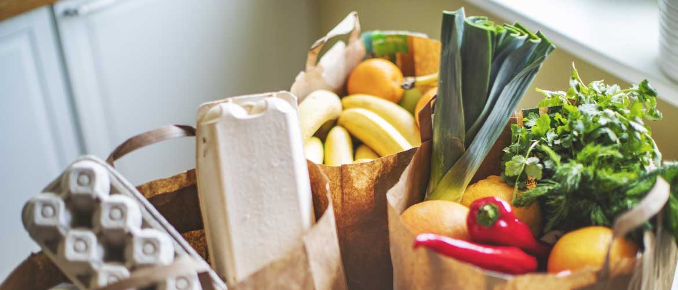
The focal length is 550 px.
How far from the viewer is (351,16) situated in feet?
3.50

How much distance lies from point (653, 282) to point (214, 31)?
1288 mm

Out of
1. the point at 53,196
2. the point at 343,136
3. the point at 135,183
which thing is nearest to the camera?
the point at 53,196

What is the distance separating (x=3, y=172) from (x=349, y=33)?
1039 millimetres

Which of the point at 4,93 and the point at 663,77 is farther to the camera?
the point at 4,93

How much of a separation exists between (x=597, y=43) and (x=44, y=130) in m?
1.23

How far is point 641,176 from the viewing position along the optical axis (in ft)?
2.06

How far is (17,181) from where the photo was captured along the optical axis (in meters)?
1.28

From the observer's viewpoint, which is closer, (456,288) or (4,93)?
(456,288)

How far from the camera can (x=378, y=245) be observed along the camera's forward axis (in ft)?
2.64

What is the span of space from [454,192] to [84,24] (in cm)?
99

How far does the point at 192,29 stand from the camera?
152 cm

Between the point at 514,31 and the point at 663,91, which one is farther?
the point at 663,91

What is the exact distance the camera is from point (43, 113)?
1.28 meters

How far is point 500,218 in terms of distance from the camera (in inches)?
24.6

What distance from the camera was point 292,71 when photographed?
72.2 inches

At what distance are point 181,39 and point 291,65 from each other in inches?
16.5

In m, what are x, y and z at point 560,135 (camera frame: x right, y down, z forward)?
(0.29, -0.01, 0.72)

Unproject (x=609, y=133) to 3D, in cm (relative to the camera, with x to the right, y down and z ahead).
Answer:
(32, -1, 66)

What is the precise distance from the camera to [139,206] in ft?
1.95

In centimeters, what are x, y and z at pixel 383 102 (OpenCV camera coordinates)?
(8, -8, 100)

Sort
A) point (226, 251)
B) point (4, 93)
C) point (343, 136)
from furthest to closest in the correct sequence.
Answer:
1. point (4, 93)
2. point (343, 136)
3. point (226, 251)

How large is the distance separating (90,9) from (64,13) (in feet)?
0.19
